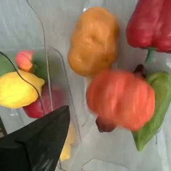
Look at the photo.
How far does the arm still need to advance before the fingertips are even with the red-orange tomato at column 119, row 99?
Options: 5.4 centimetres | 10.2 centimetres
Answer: 5.4 centimetres
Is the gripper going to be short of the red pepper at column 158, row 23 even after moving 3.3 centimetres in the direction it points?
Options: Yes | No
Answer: Yes
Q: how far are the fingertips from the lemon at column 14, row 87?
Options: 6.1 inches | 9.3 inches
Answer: 6.1 inches
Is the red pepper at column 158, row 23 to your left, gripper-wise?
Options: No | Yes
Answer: No
